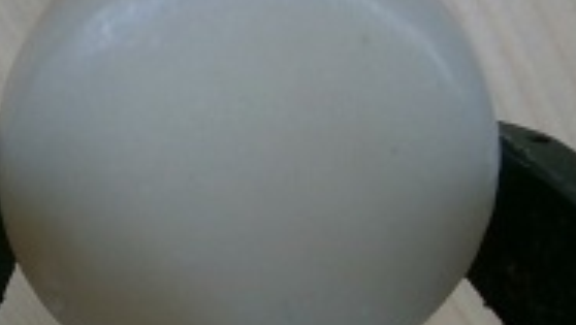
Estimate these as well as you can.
Is it the white soap bar at (243, 147) or the spot at (565, 119) that's closer to the camera?
white soap bar at (243, 147)
Please report the distance between the lens and the spot at (317, 41). Report lengths in cm. Just the number.
7.4
What's the z-distance of the spot at (205, 60) from the camera? Report lengths in cm. Just the number.
7.3
What is the depth value of the spot at (301, 249)? Report lengths in cm. Just the number.
8.3
Estimate depth: the spot at (119, 85). Report lengths in cm. Just the number.
7.2
Depth reading at the spot at (537, 159)? Report lengths in cm. Just the number.
9.0
Report the depth value at the spot at (255, 72). Report lengths in cm. Just the number.
7.4
